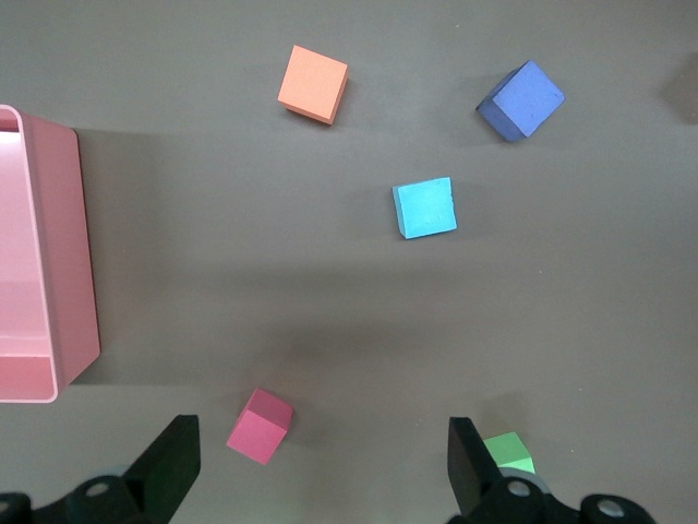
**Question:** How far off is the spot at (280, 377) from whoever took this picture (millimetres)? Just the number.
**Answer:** 584

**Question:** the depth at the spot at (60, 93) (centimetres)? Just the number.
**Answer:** 50.5

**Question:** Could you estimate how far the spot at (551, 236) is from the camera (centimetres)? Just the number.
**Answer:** 54.9

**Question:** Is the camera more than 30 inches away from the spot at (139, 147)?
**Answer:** no

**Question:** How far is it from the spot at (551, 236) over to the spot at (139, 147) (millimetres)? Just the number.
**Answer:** 535

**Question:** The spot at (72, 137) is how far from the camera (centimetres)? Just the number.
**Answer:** 50.4

